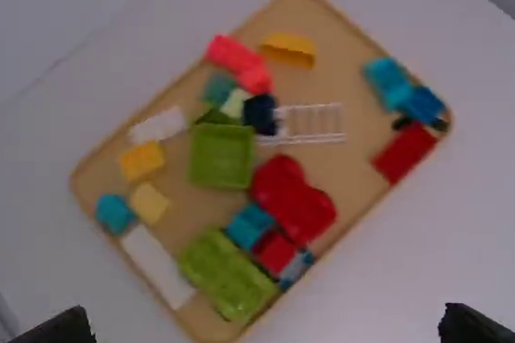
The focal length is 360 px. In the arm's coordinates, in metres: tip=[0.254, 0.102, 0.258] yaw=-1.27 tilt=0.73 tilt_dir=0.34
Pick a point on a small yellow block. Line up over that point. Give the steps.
Small yellow block: pixel (142, 161)
Spot straight below the gripper: (277, 302)
Gap right in the image ≈ -0.144 m
Gap up in the image ≈ 0.148 m
Image right, in the arm's axes = (cos(yaw), sin(yaw)) = (cos(-1.27), sin(-1.27)) = (0.296, -0.955)
Image up, in the arm's axes = (-sin(yaw), cos(yaw)) = (0.955, 0.296)
Move = gap right × image right + gap up × image up = -0.144 × (0.296, -0.955) + 0.148 × (0.955, 0.296) = (0.099, 0.181) m
Goal = tip + move = (0.254, 0.102) + (0.099, 0.181) = (0.353, 0.283) m
Distance to move = √(0.099² + 0.181²) = 0.206 m
Lined up before moving (within 0.02 m)? 0.206 ≥ 0.02, so no
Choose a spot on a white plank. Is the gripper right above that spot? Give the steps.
White plank: pixel (158, 265)
Spot straight below the gripper: (277, 302)
Gap right in the image ≈ -0.125 m
Gap up in the image ≈ 0.038 m
Image right, in the arm's axes = (cos(yaw), sin(yaw)) = (cos(-1.27), sin(-1.27)) = (0.296, -0.955)
Image up, in the arm's axes = (-sin(yaw), cos(yaw)) = (0.955, 0.296)
Move = gap right × image right + gap up × image up = -0.125 × (0.296, -0.955) + 0.038 × (0.955, 0.296) = (-0.001, 0.131) m
Goal = tip + move = (0.254, 0.102) + (-0.001, 0.131) = (0.253, 0.233) m
Distance to move = √((-0.001)² + 0.131²) = 0.131 m
Lined up (within 0.02 m)? 0.131 ≥ 0.02, so no
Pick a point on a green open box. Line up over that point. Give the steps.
Green open box: pixel (222, 157)
Spot straight below the gripper: (277, 302)
Gap right in the image ≈ -0.054 m
Gap up in the image ≈ 0.146 m
Image right, in the arm's axes = (cos(yaw), sin(yaw)) = (cos(-1.27), sin(-1.27)) = (0.296, -0.955)
Image up, in the arm's axes = (-sin(yaw), cos(yaw)) = (0.955, 0.296)
Move = gap right × image right + gap up × image up = -0.054 × (0.296, -0.955) + 0.146 × (0.955, 0.296) = (0.123, 0.095) m
Goal = tip + move = (0.254, 0.102) + (0.123, 0.095) = (0.377, 0.197) m
Distance to move = √(0.123² + 0.095²) = 0.155 m
Lined up before moving (within 0.02 m)? 0.155 ≥ 0.02, so no
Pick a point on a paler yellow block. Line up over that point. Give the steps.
Paler yellow block: pixel (151, 204)
Spot straight below the gripper: (277, 302)
Gap right in the image ≈ -0.134 m
Gap up in the image ≈ 0.101 m
Image right, in the arm's axes = (cos(yaw), sin(yaw)) = (cos(-1.27), sin(-1.27)) = (0.296, -0.955)
Image up, in the arm's axes = (-sin(yaw), cos(yaw)) = (0.955, 0.296)
Move = gap right × image right + gap up × image up = -0.134 × (0.296, -0.955) + 0.101 × (0.955, 0.296) = (0.057, 0.158) m
Goal = tip + move = (0.254, 0.102) + (0.057, 0.158) = (0.311, 0.260) m
Distance to move = √(0.057² + 0.158²) = 0.168 m
Lined up before moving (within 0.02 m)? 0.168 ≥ 0.02, so no
